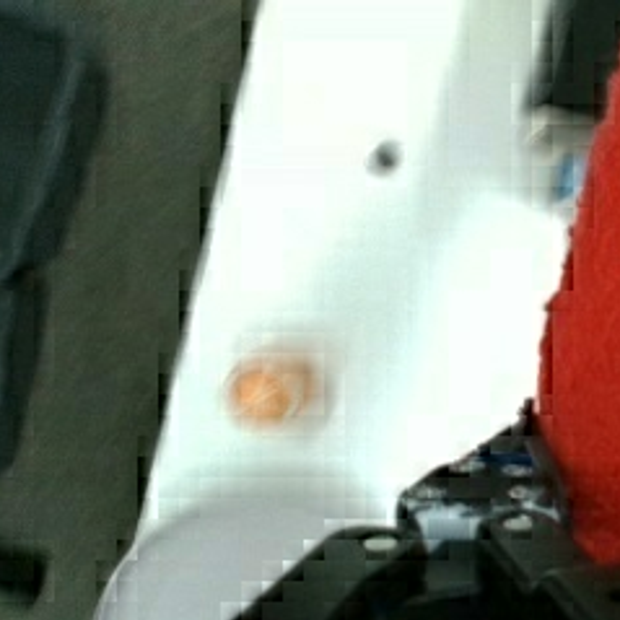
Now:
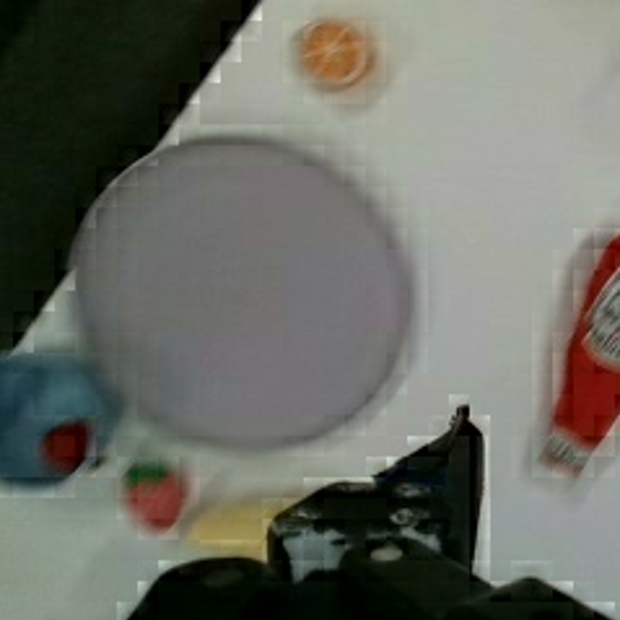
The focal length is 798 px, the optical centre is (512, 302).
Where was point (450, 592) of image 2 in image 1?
on the gripper
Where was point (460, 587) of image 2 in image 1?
on the gripper
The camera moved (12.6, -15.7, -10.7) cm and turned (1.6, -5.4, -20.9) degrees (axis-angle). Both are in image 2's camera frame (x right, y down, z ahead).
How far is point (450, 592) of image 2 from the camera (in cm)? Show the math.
Same point in image 1: it moves with the camera, so can't triangulate
Estimated depth ≈ 9.3 cm
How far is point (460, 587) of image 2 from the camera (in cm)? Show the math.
Same point in image 1: it moves with the camera, so can't triangulate
Estimated depth ≈ 9.5 cm
